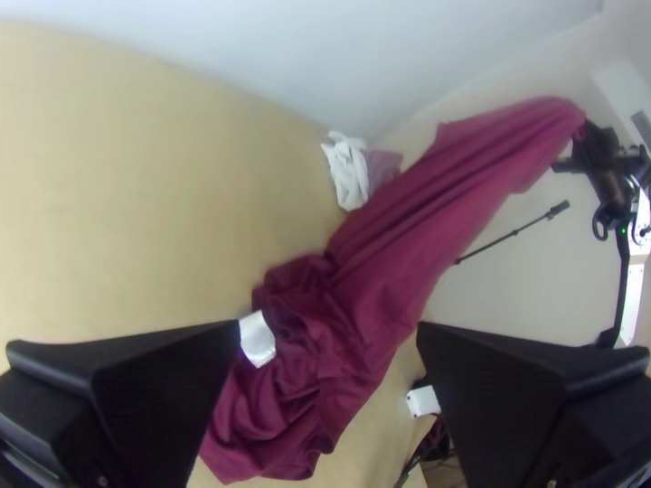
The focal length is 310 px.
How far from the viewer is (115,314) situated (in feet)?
0.724

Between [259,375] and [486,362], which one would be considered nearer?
[486,362]

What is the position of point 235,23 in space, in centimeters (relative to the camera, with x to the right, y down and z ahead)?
(-18.4, -45.4, 50.3)

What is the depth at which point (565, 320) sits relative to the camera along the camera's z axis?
1120 millimetres

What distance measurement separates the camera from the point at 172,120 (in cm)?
37.9

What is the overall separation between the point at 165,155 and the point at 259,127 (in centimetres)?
24.9

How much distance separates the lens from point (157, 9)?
389 millimetres

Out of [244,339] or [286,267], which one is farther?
[286,267]

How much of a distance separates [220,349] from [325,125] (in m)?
0.983

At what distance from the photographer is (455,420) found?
7.8 cm

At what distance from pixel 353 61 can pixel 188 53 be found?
0.430 metres

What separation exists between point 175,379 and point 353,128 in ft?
3.594

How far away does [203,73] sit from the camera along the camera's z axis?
59.1cm

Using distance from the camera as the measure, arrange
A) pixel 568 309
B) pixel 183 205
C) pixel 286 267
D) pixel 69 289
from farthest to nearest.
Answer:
1. pixel 568 309
2. pixel 286 267
3. pixel 183 205
4. pixel 69 289

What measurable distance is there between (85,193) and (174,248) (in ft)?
0.375

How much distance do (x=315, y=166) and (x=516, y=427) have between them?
64.7 centimetres

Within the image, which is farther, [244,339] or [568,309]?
[568,309]

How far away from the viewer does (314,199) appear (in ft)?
1.937

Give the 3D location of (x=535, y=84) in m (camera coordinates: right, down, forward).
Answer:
(1.001, -0.770, 1.096)

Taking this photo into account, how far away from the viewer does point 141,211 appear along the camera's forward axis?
0.943 feet

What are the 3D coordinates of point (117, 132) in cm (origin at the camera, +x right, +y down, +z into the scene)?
(-24.8, -13.5, 29.6)

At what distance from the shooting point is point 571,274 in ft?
3.587

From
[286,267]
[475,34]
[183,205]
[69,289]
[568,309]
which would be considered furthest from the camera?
[568,309]
